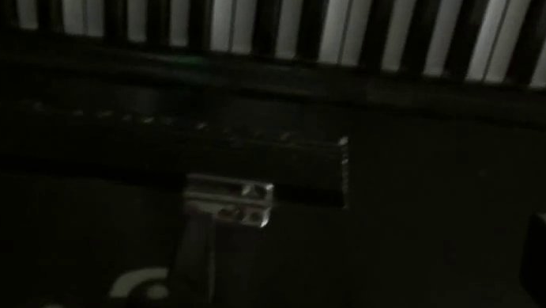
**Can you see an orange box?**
no

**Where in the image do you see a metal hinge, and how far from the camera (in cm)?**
[230, 201], 29 cm

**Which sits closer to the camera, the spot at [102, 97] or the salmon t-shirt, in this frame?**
I don't see a salmon t-shirt.

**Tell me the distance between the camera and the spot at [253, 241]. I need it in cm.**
roughly 29 cm

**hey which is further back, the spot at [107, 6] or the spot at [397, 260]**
the spot at [107, 6]

